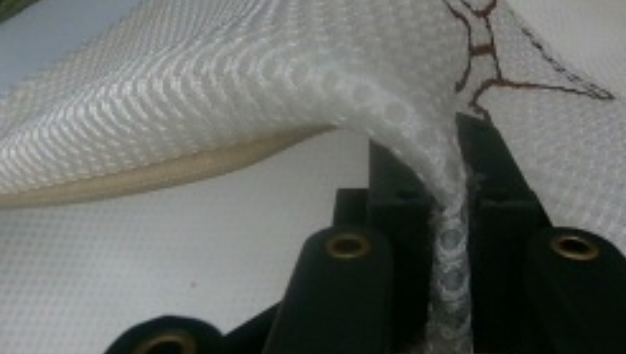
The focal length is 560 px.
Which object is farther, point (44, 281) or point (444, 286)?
point (44, 281)

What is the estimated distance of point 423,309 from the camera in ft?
0.274

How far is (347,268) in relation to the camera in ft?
0.229

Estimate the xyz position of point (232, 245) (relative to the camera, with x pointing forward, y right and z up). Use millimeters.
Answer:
(259, -35, -31)

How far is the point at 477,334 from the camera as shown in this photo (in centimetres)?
8.2

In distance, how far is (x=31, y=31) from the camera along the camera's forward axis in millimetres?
302

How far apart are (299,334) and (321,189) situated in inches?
8.05

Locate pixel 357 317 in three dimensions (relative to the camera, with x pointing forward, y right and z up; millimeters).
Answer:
(62, 5, -15)

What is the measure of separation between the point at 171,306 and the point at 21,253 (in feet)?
0.236

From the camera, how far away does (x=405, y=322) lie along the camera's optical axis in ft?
0.274

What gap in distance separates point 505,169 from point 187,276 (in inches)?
7.65

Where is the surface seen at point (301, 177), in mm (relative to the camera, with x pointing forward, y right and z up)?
(266, -5, 0)

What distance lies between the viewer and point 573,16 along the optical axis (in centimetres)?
29.8

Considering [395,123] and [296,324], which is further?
[395,123]

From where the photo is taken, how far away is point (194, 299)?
0.251 metres

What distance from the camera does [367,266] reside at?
70 millimetres

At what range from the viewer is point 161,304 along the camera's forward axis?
251 millimetres

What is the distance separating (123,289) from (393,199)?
20.1 cm

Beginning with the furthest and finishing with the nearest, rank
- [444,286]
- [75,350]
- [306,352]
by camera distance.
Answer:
[75,350] > [444,286] > [306,352]

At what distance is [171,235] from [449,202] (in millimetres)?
198

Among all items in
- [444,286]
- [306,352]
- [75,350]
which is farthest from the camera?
[75,350]

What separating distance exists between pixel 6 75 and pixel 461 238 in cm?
28.1

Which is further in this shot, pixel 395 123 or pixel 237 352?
pixel 395 123
